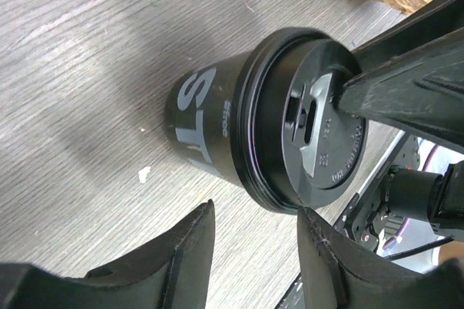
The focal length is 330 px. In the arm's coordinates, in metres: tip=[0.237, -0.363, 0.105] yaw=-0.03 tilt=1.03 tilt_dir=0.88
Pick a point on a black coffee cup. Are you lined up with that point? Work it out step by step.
Black coffee cup: at (259, 130)
Spot straight below the gripper: (254, 211)
Gap right in the picture ≈ -0.006 m
Gap up in the picture ≈ 0.036 m
Picture right, in the arm's axes = (cos(yaw), sin(yaw)) = (cos(-0.03), sin(-0.03)) = (1.000, -0.030)
Picture up, in the arm's axes = (-sin(yaw), cos(yaw)) = (0.030, 1.000)
Move = gap right × picture right + gap up × picture up = -0.006 × (1.000, -0.030) + 0.036 × (0.030, 1.000) = (-0.005, 0.036) m
Target = tip + move = (0.237, -0.363) + (-0.005, 0.036) = (0.232, -0.327) m
Distance to move = √((-0.005)² + 0.036²) = 0.036 m
Lined up (within 0.02 m)? 0.036 ≥ 0.02, so no
